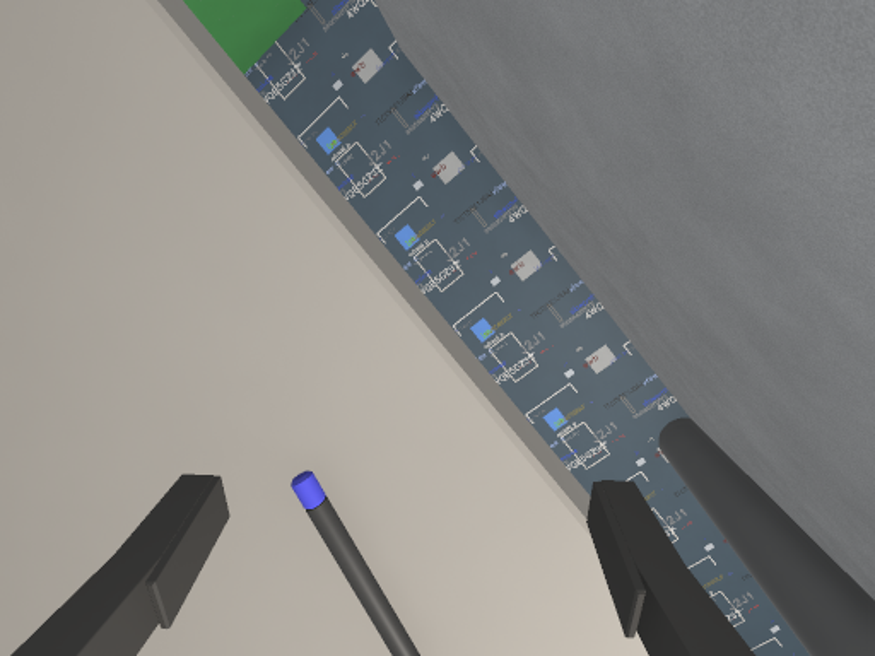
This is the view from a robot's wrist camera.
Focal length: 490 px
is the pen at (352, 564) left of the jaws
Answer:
yes
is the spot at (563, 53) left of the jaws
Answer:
no
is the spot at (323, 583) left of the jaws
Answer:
yes
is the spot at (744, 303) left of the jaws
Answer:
no
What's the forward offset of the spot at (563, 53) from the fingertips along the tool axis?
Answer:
4.3 in
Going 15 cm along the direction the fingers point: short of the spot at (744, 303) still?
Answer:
no
